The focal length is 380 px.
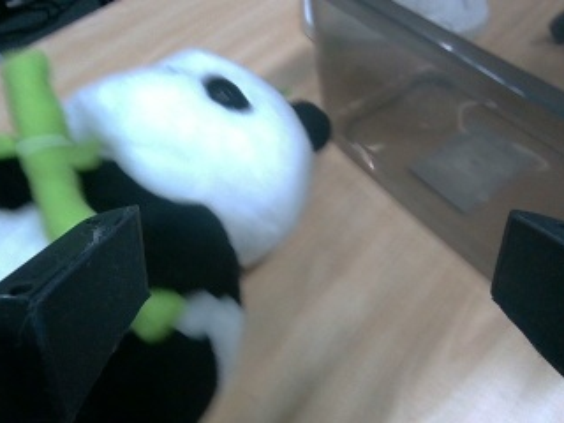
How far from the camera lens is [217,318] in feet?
0.492

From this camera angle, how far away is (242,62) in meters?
0.350

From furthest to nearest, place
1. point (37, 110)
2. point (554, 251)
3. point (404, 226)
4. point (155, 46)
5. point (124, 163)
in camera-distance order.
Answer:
point (155, 46) > point (404, 226) > point (124, 163) > point (37, 110) > point (554, 251)

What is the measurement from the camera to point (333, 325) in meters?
0.212

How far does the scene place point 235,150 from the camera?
0.172 metres

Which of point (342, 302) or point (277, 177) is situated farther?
point (342, 302)

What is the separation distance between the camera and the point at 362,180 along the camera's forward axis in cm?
26.4

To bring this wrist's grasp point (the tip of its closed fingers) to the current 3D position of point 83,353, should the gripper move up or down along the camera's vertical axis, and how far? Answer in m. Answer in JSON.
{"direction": "down", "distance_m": 0.017}

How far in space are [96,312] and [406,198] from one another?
216 mm

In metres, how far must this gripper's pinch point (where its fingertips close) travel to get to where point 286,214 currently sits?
0.078

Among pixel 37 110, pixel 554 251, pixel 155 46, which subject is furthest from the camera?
pixel 155 46

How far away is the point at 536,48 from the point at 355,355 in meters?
0.302

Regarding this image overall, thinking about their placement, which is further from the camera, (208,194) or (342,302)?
(342,302)

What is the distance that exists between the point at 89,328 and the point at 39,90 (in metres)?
0.112

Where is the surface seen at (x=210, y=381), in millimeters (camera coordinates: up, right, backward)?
(-64, -27, -144)

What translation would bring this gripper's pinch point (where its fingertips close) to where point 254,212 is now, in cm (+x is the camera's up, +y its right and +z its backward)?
(0.7, -2.3, -6.6)

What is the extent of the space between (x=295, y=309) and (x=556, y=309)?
0.518 ft

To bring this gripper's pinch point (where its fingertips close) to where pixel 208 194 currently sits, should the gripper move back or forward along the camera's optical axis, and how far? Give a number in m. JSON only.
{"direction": "forward", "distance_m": 0.053}

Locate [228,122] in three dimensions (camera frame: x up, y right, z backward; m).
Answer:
(0.040, -0.024, -0.174)

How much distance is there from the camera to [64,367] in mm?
62

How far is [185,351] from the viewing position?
0.136 m

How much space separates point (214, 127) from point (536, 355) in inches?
7.75

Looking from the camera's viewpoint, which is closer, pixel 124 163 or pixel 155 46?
pixel 124 163

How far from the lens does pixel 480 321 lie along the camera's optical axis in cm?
20.6

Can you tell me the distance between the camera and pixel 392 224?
0.797 ft

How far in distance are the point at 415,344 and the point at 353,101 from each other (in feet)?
0.470

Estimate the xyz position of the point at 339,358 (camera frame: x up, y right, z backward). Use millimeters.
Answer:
(-78, 30, -202)
